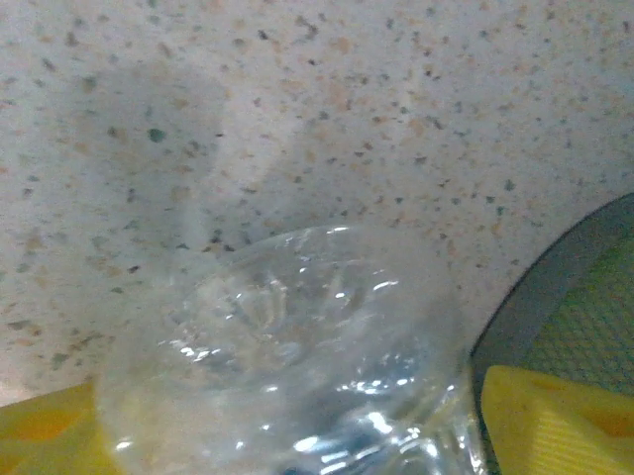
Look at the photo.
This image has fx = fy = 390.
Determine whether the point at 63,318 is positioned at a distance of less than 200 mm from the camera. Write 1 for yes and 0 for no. 1
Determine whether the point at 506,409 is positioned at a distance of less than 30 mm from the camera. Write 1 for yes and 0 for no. 0
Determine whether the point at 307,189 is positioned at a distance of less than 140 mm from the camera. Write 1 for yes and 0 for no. 1
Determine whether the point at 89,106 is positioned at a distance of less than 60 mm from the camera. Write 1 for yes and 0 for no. 0
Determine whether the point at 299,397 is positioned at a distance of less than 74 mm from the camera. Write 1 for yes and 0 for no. 0
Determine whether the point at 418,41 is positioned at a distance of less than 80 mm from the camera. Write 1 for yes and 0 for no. 0
